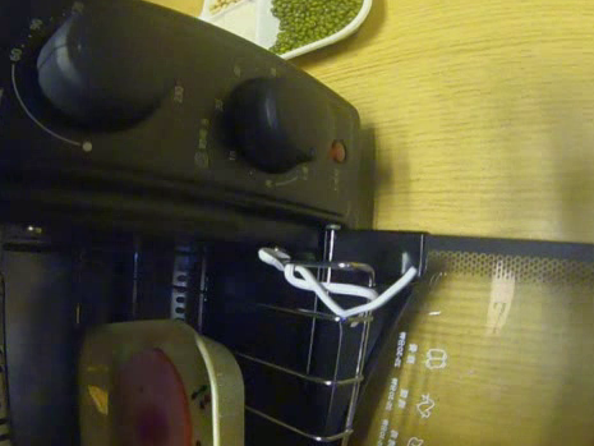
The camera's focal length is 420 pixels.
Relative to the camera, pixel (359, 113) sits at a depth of 21.5 cm.
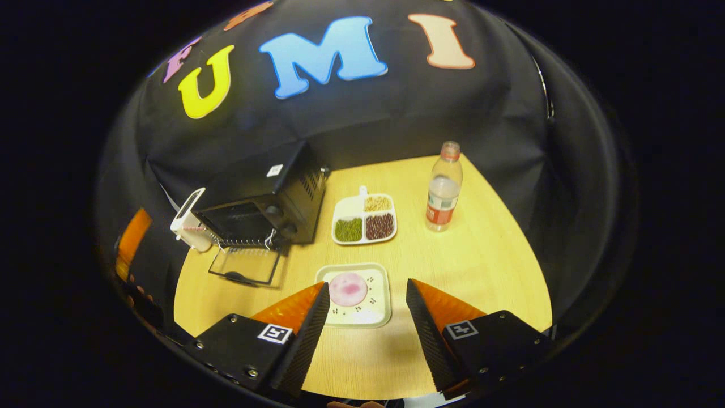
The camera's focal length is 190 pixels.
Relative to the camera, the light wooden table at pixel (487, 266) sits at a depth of 28.5 cm.
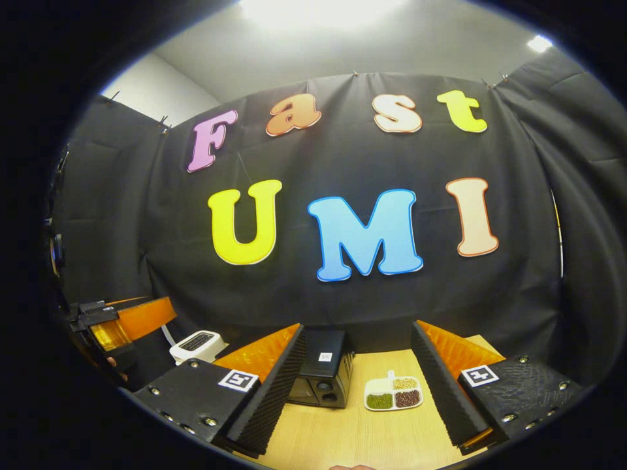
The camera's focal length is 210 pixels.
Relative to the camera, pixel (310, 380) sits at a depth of 34.8 cm.
